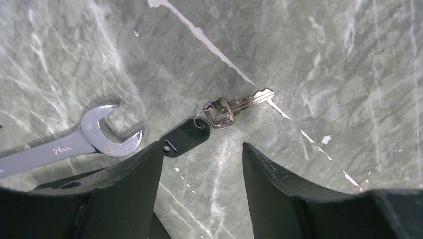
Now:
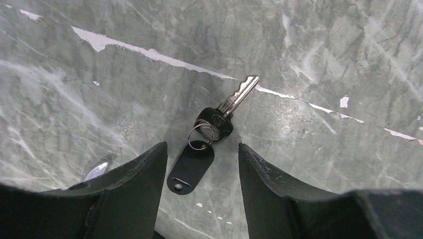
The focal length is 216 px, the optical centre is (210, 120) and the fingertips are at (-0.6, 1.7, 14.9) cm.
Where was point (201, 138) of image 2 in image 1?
[204, 119]
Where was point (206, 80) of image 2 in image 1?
[231, 76]
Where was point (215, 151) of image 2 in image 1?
[210, 134]
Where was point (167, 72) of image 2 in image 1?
[202, 54]
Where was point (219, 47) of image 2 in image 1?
[256, 54]
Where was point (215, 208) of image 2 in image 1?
[188, 177]
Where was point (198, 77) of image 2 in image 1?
[226, 70]
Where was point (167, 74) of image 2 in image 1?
[202, 55]
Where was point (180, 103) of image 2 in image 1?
[201, 84]
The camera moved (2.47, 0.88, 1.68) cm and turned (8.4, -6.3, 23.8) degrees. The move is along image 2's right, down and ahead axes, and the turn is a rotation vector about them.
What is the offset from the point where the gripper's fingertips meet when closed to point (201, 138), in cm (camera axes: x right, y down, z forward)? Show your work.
In image 1: (204, 119)
Lens distortion: small
Without the rotation = (204, 119) rotated by (-8.4, 6.3, -23.8) degrees = (234, 148)
Parallax in x = 234 − 201 = 33 px
Pixels from centre = 234 − 210 = 24 px
Depth = (focal length × move right − pixels from centre × move ahead) ÷ parallax = (216 × 2.47 − 24 × 1.68) ÷ 33 = (533.52 − 40.32) ÷ 33 = 493.2 ÷ 33 = 14.9 cm
Right of the camera = (x − centre x) × depth ÷ focal length = (201 − 210) × 14.9 ÷ 216 = -0.6 cm
Down from the camera = (y − centre y) × depth ÷ focal length = (138 − 120) × 14.9 ÷ 216 = 1.2 cm
From the fingertips = (right, down, depth) − fingertips = (-0.6, 1.2, 14.9) − (-0.6, 1.7, 14.9) = (0.0, -0.5, 0.0) cm
If I closed now, would that point be between the fingertips? yes
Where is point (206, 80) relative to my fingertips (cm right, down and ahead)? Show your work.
In image 1: (231, 76)
Lens distortion: small
Without the rotation = (231, 76) rotated by (-8.4, 6.3, -23.8) degrees = (241, 98)
Parallax in x = 241 − 206 = 35 px
Pixels from centre = 241 − 210 = 31 px
Depth = (focal length × move right − pixels from centre × move ahead) ÷ parallax = (216 × 2.47 − 31 × 1.68) ÷ 35 = (533.52 − 52.08) ÷ 35 = 481.44 ÷ 35 = 13.8 cm
Right of the camera = (x − centre x) × depth ÷ focal length = (206 − 210) × 13.8 ÷ 216 = -0.3 cm
Down from the camera = (y − centre y) × depth ÷ focal length = (80 − 120) × 13.8 ÷ 216 = -2.6 cm
From the fingertips = (right, down, depth) − fingertips = (-0.3, -2.6, 13.8) − (-0.6, 1.7, 14.9) = (0.3, -4.3, -1.1) cm
If I closed now, would that point be between the fingertips? no
